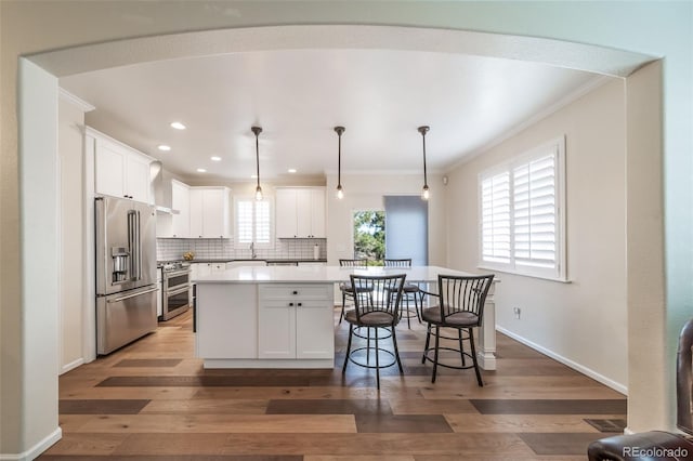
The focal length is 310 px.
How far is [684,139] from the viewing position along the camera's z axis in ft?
5.64

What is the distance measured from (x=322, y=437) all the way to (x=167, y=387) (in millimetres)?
1521

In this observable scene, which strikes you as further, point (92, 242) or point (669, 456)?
point (92, 242)

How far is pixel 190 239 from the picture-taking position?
6695 millimetres

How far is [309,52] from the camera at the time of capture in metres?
2.21

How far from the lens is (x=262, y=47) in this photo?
1813mm

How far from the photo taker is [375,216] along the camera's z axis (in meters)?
6.11

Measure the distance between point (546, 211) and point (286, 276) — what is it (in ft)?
9.21

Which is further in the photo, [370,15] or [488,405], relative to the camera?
[488,405]

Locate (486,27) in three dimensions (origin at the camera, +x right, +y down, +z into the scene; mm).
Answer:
(747, -1081, 1667)

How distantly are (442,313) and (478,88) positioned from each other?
200 cm

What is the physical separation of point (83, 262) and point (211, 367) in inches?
67.0

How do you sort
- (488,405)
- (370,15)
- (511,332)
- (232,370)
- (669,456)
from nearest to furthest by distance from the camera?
(669,456)
(370,15)
(488,405)
(232,370)
(511,332)

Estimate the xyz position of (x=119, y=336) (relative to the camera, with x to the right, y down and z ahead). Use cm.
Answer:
(-254, 118, 351)

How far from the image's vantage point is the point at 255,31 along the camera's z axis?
1676 millimetres

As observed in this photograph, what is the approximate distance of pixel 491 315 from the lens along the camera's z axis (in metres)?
3.00

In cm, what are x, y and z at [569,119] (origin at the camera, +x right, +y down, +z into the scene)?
(216, -108, 303)

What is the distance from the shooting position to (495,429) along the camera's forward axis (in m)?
2.07

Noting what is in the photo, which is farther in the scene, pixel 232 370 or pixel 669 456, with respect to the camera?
pixel 232 370

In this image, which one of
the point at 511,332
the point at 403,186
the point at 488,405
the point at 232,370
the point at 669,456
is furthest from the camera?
the point at 403,186

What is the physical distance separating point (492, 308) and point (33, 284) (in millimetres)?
3428

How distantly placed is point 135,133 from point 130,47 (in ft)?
8.27

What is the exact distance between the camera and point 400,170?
19.1 feet
